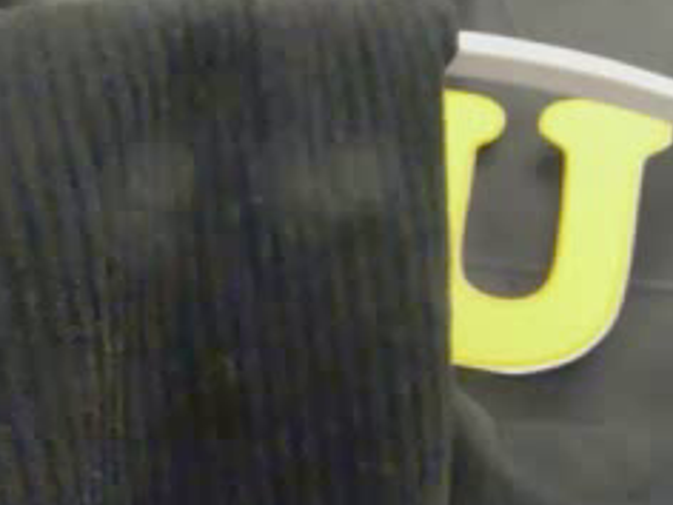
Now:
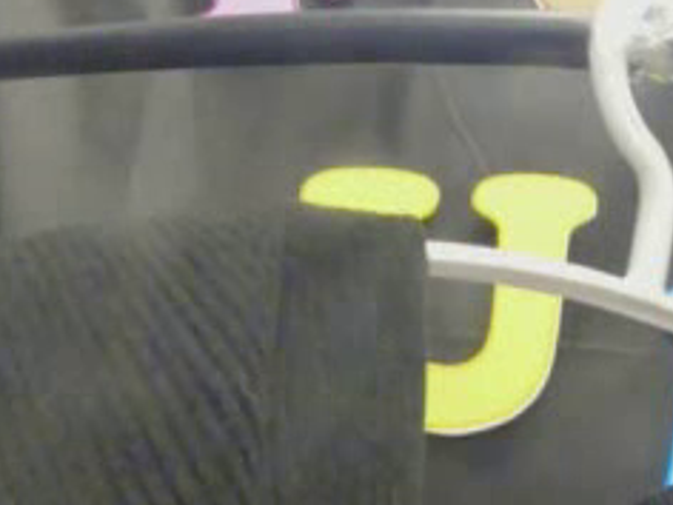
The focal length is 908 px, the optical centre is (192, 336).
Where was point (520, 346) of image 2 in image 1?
[586, 279]
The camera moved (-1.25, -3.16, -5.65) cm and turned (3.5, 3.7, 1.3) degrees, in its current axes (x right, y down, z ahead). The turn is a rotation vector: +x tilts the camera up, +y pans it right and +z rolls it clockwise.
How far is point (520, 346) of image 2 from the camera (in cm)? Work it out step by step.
Same point in image 1: (586, 279)
Lens distortion: too large to triangulate
Depth ≈ 91.8 cm
